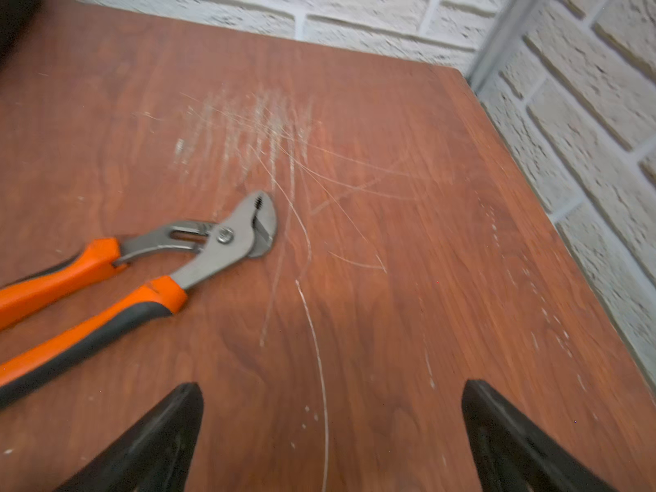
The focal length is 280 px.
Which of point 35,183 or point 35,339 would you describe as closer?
point 35,339

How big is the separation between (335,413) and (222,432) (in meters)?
0.055

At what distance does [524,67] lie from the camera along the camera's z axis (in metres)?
0.350

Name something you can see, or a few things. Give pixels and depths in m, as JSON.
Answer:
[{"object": "orange-handled pliers", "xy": [226, 238], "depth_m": 0.167}]

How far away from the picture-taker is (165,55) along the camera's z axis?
27.2 centimetres

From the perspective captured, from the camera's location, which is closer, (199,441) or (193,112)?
(199,441)

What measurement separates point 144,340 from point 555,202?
40.0 cm

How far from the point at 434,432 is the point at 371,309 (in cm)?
7.1

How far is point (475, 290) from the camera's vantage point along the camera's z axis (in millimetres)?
208

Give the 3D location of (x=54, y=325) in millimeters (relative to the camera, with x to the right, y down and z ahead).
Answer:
(-137, 37, 142)

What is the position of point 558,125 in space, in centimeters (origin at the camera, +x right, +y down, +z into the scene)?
(26.3, -12.8, 30.6)

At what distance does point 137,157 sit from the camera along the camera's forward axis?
20.4cm

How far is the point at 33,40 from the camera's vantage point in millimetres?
243

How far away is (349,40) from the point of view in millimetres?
365

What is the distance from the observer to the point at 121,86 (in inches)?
9.35

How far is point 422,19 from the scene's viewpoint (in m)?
0.354

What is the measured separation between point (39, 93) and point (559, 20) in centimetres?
51.5

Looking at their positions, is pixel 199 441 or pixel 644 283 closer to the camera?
pixel 199 441
